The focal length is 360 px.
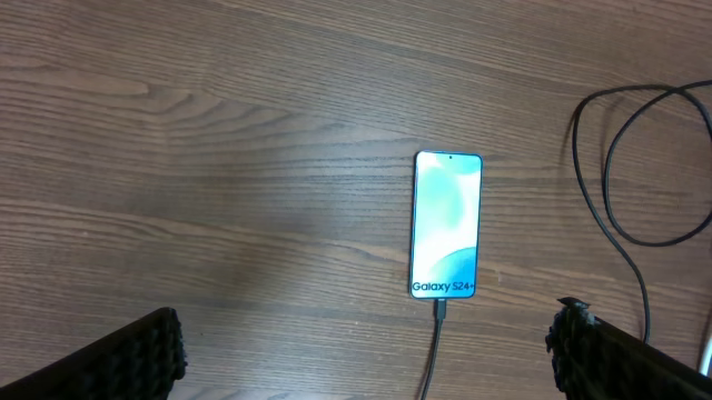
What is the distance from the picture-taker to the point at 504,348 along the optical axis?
41.7 cm

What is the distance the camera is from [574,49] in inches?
16.37

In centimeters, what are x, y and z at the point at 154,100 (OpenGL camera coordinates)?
(-18.9, 9.3, -33.5)

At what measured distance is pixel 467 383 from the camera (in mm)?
410

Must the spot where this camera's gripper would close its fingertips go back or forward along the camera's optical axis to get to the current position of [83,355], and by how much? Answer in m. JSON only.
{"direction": "back", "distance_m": 0.031}

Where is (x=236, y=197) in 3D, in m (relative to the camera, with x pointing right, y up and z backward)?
(-0.117, 0.003, -0.353)

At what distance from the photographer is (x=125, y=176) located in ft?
1.09

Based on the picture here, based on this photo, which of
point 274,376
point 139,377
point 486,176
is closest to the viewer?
point 139,377

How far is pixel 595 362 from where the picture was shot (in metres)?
0.08

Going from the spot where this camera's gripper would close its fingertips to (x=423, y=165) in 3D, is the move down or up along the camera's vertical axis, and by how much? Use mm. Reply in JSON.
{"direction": "up", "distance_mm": 71}

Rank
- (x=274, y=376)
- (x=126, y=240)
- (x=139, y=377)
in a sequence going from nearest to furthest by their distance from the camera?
(x=139, y=377) → (x=126, y=240) → (x=274, y=376)

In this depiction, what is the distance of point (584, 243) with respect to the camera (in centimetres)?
43.0

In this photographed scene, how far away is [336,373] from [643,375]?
35.5cm

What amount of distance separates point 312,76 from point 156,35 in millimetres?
147

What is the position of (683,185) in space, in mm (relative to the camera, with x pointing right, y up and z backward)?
(414, 20, -454)

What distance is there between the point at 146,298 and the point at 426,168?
0.30 m

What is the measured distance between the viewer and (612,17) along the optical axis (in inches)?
16.67

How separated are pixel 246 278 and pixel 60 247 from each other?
6.57 inches

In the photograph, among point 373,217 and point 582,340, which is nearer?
point 582,340

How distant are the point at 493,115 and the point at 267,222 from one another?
27.0 cm

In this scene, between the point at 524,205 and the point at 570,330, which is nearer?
the point at 570,330

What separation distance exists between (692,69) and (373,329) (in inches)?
19.93

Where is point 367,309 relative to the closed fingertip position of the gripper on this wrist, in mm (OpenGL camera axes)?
(12, -82, -288)

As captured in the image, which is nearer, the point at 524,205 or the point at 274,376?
the point at 274,376

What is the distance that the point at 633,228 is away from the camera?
443mm

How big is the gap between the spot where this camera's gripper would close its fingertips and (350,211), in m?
0.28

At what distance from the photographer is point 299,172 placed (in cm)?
36.3
